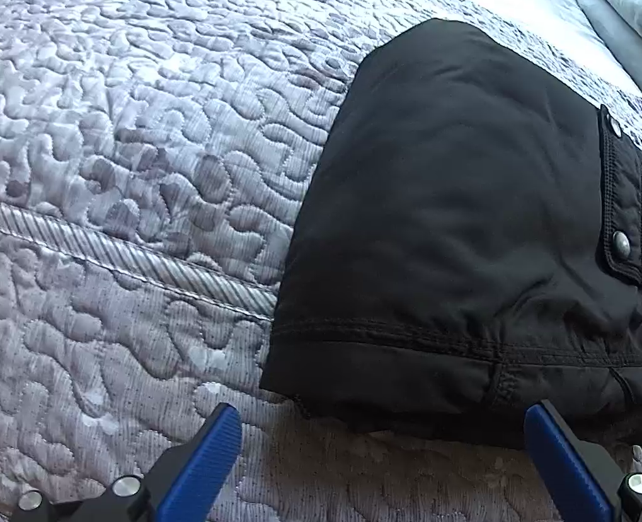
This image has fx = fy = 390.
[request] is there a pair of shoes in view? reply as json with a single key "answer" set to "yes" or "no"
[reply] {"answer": "no"}
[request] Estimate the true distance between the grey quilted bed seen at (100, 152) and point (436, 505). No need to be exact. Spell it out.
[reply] two hundred eighty-seven millimetres
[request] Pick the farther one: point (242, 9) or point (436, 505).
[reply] point (242, 9)
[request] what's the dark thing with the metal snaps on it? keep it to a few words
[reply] a folded piece of clothing, maybe a jacket
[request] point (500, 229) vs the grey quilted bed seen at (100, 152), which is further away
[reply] the grey quilted bed seen at (100, 152)
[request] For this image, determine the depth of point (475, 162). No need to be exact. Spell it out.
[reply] one hundred sixty-one millimetres
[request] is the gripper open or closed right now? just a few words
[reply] it's open
